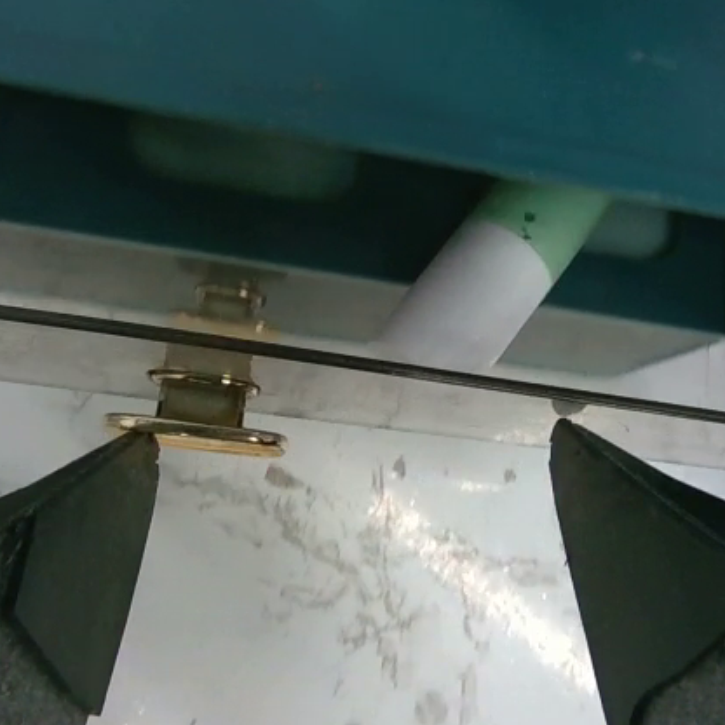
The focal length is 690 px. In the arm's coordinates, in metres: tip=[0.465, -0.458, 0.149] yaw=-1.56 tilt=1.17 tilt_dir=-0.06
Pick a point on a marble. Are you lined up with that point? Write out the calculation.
Marble: pixel (356, 607)
Going straight down, the gripper lands at: (299, 494)
Offset right in the image ~ 0.024 m
Offset up in the image ~ -0.043 m
Image right, in the arm's axes = (cos(yaw), sin(yaw)) = (cos(-1.56), sin(-1.56)) = (0.011, -1.000)
Image up, in the arm's axes = (-sin(yaw), cos(yaw)) = (1.000, 0.011)
Move = offset right * image right + offset up * image up = 0.024 * (0.011, -1.000) + (-0.043) * (1.000, 0.011) = (-0.043, -0.024) m
New position = tip + move = (0.465, -0.458) + (-0.043, -0.024) = (0.422, -0.482) m
Distance to move = sqrt((-0.043)**2 + (-0.024)**2) = 0.049 m
Lined up (within 0.02 m)? 0.049 >= 0.02, so no
